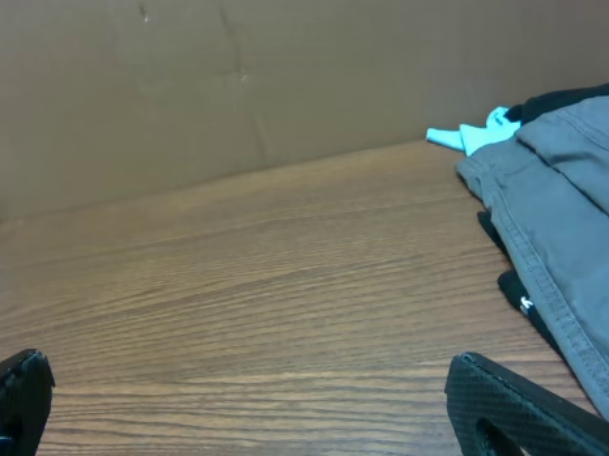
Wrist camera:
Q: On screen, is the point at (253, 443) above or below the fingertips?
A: below
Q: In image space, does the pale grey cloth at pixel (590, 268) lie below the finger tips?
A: no
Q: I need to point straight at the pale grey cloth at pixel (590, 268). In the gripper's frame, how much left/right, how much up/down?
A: right 223 millimetres, then down 73 millimetres
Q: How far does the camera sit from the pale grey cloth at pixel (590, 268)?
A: 275 millimetres
